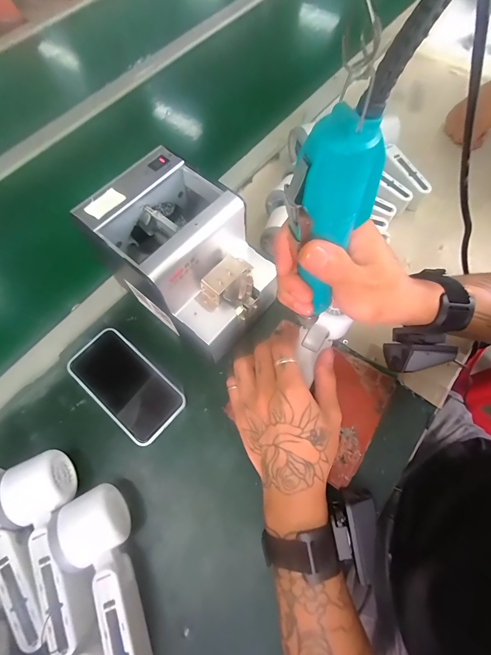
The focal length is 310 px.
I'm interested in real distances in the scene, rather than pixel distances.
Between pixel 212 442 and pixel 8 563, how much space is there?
20.8cm

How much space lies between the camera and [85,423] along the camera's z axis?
362 mm

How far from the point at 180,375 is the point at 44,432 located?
0.555ft

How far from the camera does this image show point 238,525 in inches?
13.02

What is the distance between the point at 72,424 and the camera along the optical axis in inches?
14.32

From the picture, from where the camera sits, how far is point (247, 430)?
292mm

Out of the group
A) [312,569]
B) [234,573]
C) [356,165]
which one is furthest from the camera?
[234,573]

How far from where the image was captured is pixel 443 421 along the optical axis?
486 millimetres

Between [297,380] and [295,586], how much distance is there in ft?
0.528

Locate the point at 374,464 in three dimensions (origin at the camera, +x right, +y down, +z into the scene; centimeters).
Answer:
(14.2, 15.1, 34.0)

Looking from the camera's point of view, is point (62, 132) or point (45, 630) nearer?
point (45, 630)

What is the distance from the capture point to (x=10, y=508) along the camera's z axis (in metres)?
0.283

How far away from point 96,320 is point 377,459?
0.386 metres

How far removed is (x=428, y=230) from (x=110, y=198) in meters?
0.435

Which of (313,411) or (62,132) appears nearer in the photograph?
(313,411)

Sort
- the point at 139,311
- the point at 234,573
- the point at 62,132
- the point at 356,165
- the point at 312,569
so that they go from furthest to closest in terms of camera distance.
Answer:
1. the point at 62,132
2. the point at 139,311
3. the point at 234,573
4. the point at 312,569
5. the point at 356,165

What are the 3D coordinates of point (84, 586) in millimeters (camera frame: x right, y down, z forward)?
(-145, 233, 277)

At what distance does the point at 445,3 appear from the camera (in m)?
0.118

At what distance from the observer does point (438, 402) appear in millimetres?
363

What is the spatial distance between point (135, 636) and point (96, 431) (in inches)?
7.43

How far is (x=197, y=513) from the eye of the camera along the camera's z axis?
13.14 inches

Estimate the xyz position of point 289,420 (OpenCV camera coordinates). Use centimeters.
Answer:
(3.8, 8.1, 26.7)
